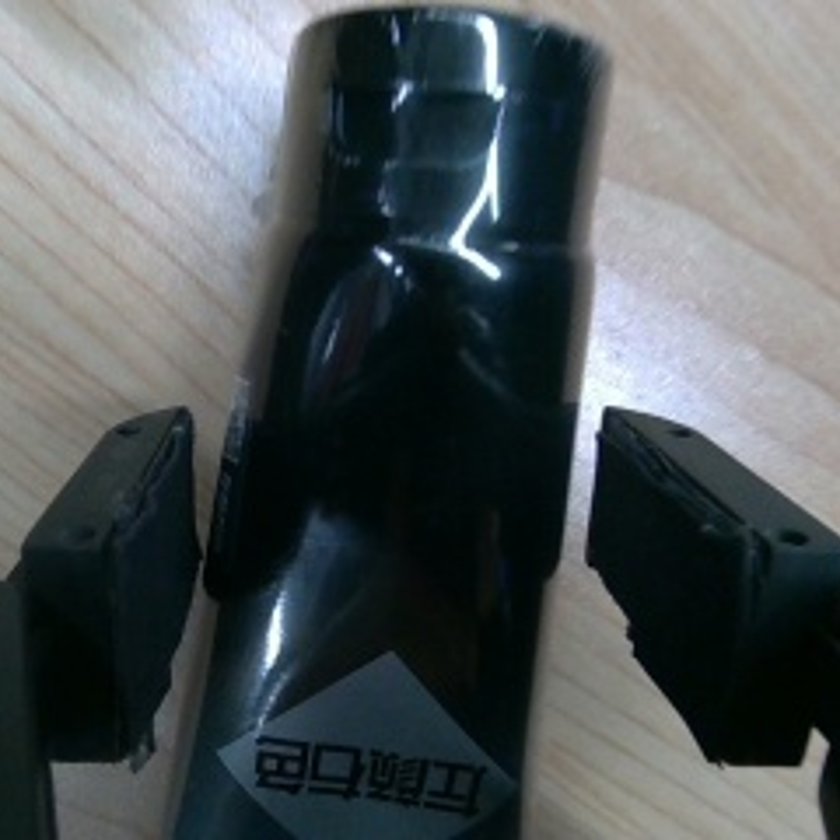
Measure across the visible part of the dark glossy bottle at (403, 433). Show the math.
True size ~ 3.3 cm
Endpoints: (236, 413), (570, 453)
Size in pixels = sqrt((570 - 236)**2 + (453 - 413)**2) = 336 px
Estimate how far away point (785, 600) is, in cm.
6.7
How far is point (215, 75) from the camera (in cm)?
10.9
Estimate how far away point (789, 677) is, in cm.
6.9
